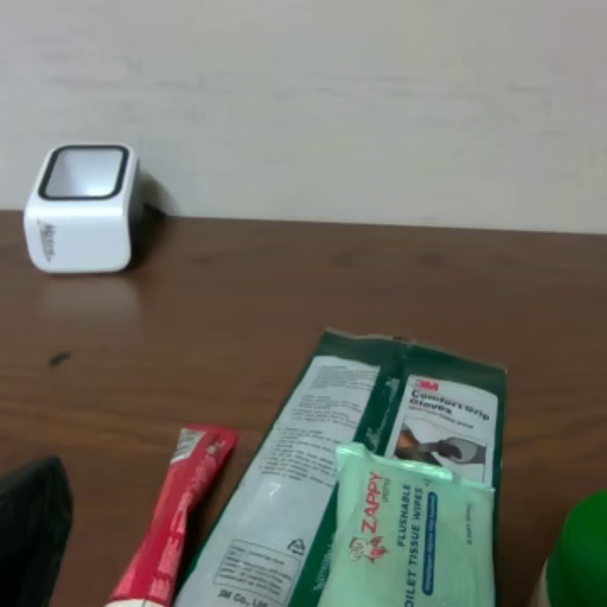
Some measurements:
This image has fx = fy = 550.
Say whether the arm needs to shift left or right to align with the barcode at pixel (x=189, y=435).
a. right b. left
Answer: b
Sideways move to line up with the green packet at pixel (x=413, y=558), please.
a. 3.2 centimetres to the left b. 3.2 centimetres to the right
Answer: b
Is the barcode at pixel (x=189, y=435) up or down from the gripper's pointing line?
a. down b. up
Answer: a
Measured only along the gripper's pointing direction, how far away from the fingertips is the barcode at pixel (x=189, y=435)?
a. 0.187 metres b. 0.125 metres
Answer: a
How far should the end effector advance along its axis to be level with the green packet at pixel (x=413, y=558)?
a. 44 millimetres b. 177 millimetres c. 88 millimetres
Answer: c
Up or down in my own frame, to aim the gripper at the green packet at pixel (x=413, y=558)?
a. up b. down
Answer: b
